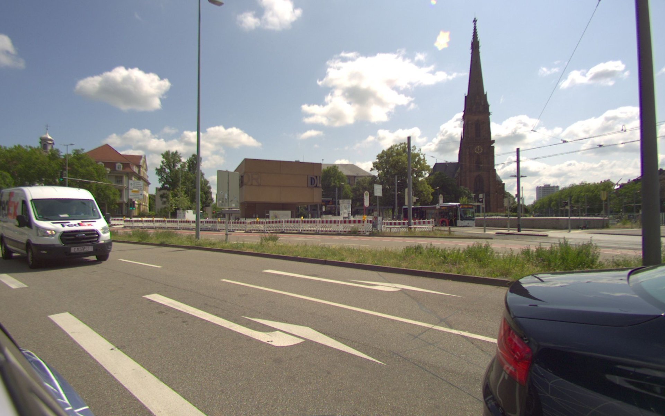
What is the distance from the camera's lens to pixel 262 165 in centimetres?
3880

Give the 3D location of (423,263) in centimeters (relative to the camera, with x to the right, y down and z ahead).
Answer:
(256, 147, 925)

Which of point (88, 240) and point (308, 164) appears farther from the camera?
point (308, 164)

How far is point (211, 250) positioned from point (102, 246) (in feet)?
12.0

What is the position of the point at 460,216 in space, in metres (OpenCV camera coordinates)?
(15.48, 1.07, 40.30)

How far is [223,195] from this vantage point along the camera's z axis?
49.9 feet

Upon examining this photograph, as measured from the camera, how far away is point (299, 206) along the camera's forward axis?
155 feet

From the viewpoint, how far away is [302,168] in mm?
40504

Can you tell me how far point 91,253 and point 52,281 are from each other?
292 cm

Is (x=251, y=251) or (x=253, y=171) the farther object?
(x=253, y=171)

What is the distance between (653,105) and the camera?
6.67 meters

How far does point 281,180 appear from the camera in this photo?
130ft

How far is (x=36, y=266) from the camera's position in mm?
10259

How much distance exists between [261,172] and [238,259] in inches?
1126

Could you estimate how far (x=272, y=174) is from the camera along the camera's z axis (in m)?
39.2

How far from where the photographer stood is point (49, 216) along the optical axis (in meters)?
11.6

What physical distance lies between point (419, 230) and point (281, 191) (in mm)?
18269

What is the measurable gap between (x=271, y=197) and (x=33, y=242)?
29382 mm

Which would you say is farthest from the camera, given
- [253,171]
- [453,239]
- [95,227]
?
[253,171]

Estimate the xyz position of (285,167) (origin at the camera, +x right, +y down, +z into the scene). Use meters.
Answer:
(-4.81, -4.43, 39.78)

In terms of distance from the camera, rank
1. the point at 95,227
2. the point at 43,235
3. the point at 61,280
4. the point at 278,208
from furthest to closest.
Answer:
1. the point at 278,208
2. the point at 95,227
3. the point at 43,235
4. the point at 61,280

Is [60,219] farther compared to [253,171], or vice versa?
[253,171]

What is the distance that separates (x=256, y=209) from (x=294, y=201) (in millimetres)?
5201
